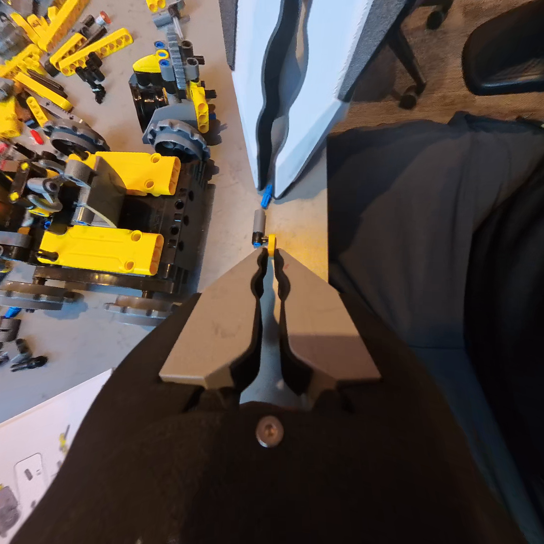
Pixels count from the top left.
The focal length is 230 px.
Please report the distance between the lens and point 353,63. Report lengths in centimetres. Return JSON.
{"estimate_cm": 9.9}

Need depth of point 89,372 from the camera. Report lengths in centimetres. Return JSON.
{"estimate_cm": 15.6}

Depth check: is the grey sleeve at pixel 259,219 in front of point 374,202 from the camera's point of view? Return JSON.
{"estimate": true}

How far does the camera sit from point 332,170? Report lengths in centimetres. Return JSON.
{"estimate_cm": 27.4}

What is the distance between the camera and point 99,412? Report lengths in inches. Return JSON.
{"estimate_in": 2.2}

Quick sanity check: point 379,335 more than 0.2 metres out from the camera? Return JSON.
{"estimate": false}

